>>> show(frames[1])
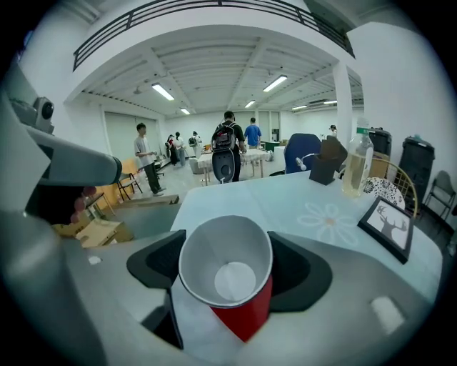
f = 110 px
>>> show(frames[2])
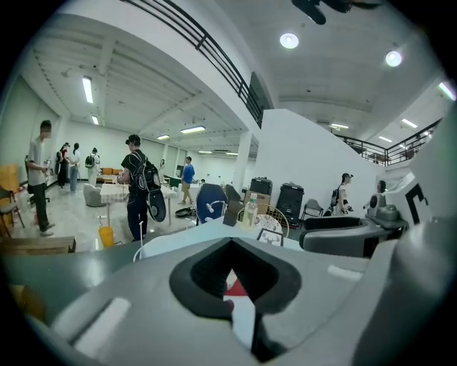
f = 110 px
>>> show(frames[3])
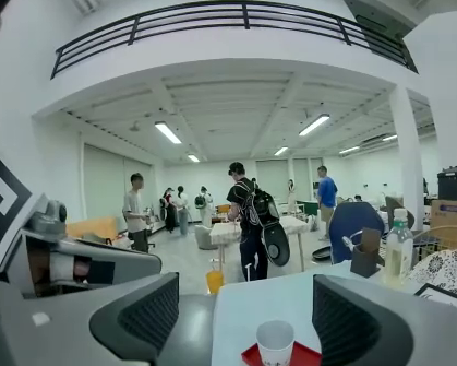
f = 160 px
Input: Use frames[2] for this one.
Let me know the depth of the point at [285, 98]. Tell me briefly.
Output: I'd say 436 centimetres.
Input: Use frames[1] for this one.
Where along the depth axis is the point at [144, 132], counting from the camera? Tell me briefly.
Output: Roughly 185 centimetres.
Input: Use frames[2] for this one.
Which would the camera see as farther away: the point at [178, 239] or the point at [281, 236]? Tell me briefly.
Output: My answer is the point at [281, 236].
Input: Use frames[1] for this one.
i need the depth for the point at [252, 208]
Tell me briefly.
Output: About 27 centimetres.
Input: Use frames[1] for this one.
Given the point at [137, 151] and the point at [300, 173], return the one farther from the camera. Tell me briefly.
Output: The more distant is the point at [137, 151].
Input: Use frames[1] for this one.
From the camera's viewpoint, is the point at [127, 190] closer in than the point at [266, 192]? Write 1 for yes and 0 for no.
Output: 0
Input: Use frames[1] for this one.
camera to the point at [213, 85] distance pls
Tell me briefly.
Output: About 277 centimetres from the camera.
